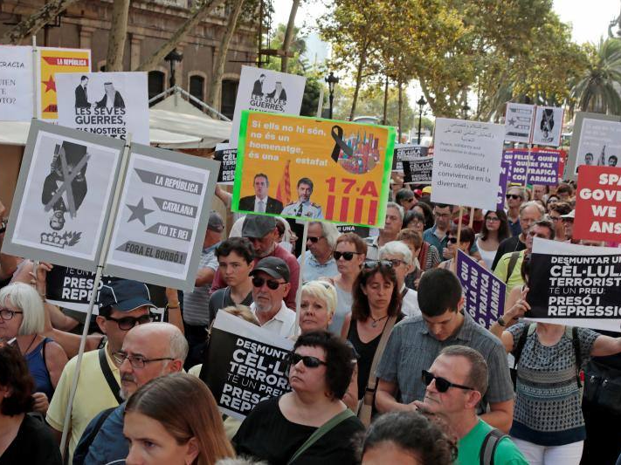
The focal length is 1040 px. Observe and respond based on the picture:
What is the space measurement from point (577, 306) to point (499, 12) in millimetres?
41932

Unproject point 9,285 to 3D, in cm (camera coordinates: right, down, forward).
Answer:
(-176, 31, 614)

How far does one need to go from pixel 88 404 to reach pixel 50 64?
6950 millimetres

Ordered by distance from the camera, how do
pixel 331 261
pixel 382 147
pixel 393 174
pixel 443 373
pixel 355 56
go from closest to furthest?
pixel 443 373
pixel 382 147
pixel 331 261
pixel 393 174
pixel 355 56

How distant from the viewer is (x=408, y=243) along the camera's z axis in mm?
9255

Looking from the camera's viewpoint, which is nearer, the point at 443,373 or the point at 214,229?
the point at 443,373

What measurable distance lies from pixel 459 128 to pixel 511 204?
4066mm

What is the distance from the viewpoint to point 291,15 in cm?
2960

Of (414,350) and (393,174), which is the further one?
(393,174)

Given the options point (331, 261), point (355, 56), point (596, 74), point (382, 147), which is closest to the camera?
point (382, 147)

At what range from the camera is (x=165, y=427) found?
12.1 feet

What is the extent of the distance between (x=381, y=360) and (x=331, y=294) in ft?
2.60

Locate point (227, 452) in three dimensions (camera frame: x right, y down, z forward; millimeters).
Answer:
(-301, 799, 3795)

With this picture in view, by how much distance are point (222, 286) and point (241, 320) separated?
7.77 feet

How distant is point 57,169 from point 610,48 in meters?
78.1

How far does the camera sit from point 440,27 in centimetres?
3804

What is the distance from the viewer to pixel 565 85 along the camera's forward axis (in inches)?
1999

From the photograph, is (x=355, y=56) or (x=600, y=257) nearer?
(x=600, y=257)

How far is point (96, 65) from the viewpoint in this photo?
29800mm

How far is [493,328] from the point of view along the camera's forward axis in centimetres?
667

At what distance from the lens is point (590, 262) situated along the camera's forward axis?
21.5ft

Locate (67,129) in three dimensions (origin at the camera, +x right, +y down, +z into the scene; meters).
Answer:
(-1.35, -0.57, 5.84)

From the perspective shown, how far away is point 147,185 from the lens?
5813mm
